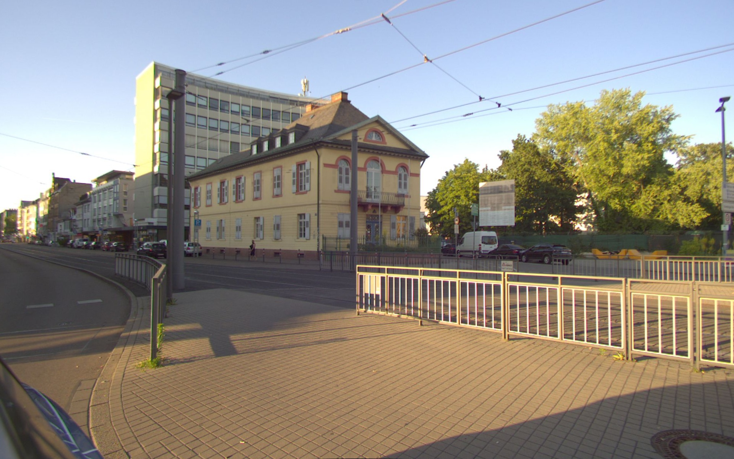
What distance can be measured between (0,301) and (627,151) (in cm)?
5543

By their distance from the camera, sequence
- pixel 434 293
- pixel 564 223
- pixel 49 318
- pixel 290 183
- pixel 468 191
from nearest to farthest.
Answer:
pixel 49 318 → pixel 434 293 → pixel 290 183 → pixel 564 223 → pixel 468 191

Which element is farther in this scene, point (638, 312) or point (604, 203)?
point (604, 203)

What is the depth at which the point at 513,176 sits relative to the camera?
56.1 m

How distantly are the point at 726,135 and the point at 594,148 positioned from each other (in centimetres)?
2919

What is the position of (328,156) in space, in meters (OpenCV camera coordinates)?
(-2.57, -5.39, 29.60)

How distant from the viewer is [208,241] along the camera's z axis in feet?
142

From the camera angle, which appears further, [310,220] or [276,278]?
[310,220]

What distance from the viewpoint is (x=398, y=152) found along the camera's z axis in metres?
32.2

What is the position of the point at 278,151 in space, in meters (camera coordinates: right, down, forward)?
(-7.23, -6.50, 33.11)

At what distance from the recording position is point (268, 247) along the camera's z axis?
113 ft

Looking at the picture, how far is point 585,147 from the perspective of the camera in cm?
4904

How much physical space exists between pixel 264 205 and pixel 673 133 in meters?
52.5

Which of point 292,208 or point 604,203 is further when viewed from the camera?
point 604,203

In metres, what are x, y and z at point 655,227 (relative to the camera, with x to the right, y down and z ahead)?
(39.04, -0.08, 50.69)

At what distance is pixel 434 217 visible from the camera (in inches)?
3122

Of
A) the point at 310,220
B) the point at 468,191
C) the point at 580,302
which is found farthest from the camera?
the point at 468,191

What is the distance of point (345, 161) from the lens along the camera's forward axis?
1242 inches

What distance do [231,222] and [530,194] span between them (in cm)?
4440

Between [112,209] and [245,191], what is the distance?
175 ft

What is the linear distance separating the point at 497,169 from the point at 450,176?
14365 mm

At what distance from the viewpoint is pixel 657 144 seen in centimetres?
5185

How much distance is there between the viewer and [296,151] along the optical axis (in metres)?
31.1
